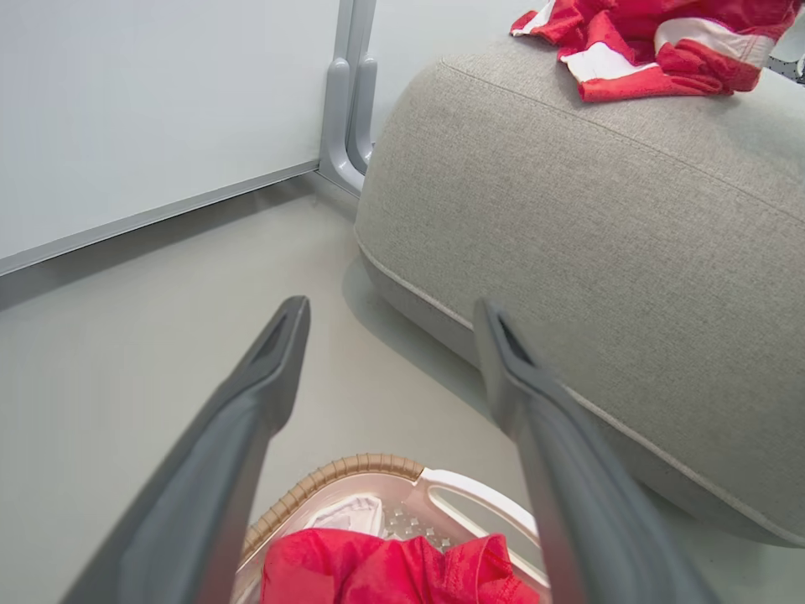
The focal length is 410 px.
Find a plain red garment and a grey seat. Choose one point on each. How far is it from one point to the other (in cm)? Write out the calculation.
Plain red garment: pixel (329, 567), depth ~ 22.1 cm
Grey seat: pixel (682, 229), depth ~ 28.2 cm
Offset in the image plane ~ 30.9 cm
Depth offset = 28.2 - 22.1 = 6.1 cm
Total distance = sqrt(offset in the image plane**2 + depth offset**2) = sqrt(30.9**2 + 6.1**2) = 31.5 cm
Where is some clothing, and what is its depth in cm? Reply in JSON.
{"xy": [641, 47], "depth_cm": 35.0}
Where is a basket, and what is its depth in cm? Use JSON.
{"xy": [388, 476], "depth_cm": 26.3}
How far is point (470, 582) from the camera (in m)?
0.211
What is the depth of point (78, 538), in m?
0.314
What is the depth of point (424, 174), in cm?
37.6
